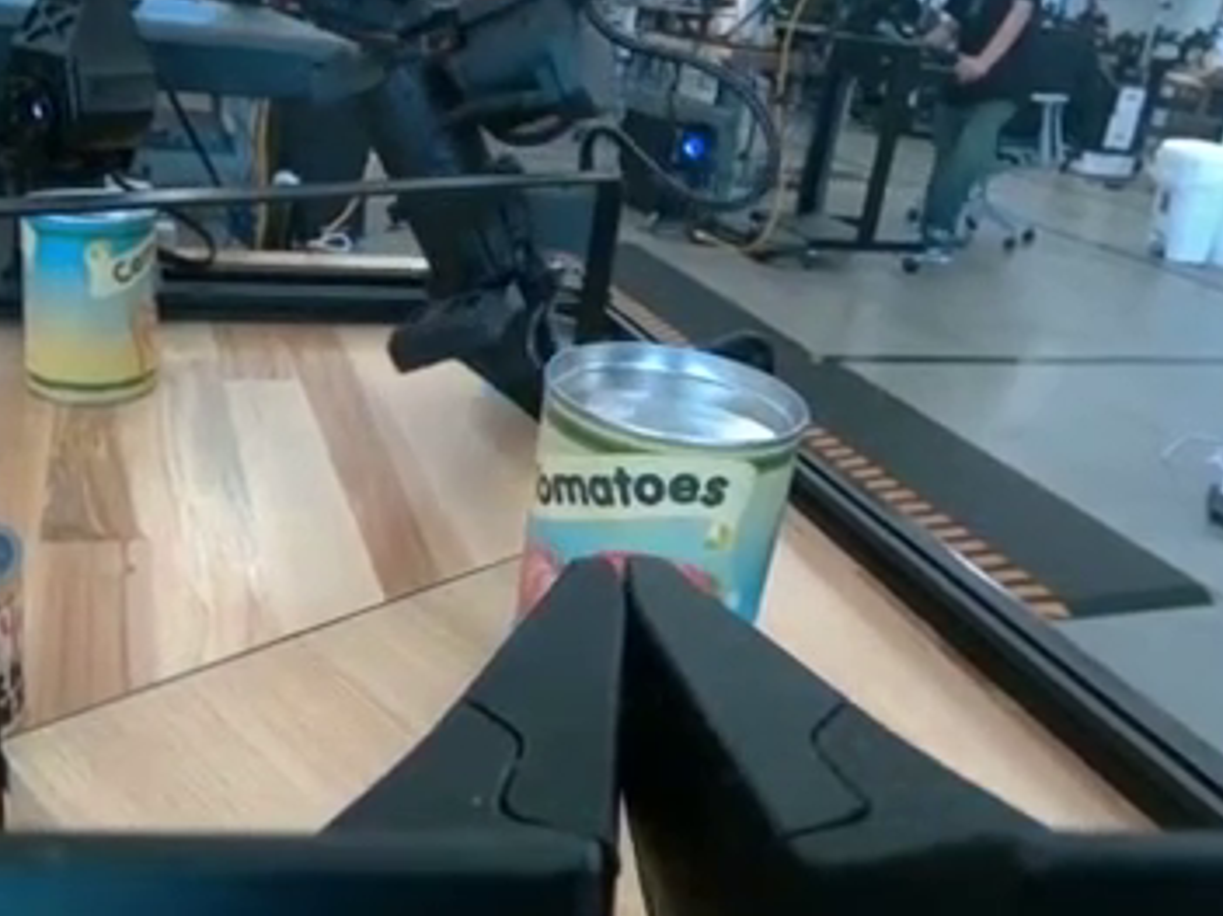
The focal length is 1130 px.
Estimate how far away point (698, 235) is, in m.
5.041
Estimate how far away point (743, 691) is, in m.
0.075
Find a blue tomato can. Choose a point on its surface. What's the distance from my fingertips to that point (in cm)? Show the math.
Where the fingertips would meet: pixel (616, 615), depth ≈ 10.9 cm
Blue tomato can: pixel (88, 252), depth ≈ 54.0 cm
Ahead = object depth - fingertip depth = 54.0 - 10.9 = 43.1 cm
Right of the fingertips ≈ -21.1 cm
Down from the fingertips ≈ -10.0 cm
Distance = √(ahead² + right² + down²) = √(43.1² + (-21.1)² + (-10.0)²) = 49.0 cm
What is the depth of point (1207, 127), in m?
5.132
